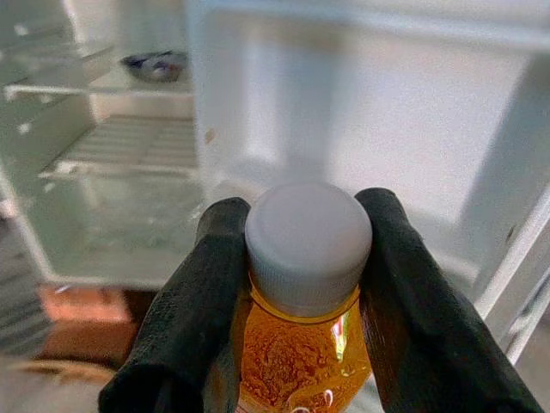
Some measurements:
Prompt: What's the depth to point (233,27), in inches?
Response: That's 14.2 in.

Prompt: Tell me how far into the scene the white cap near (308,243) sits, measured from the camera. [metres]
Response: Estimated at 0.072 m.

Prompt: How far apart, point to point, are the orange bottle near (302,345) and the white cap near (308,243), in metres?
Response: roughly 0.034 m

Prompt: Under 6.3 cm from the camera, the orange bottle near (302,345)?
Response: no

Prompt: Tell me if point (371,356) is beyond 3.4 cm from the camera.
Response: yes

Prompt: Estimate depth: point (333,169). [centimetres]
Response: Approximately 39.0 cm.

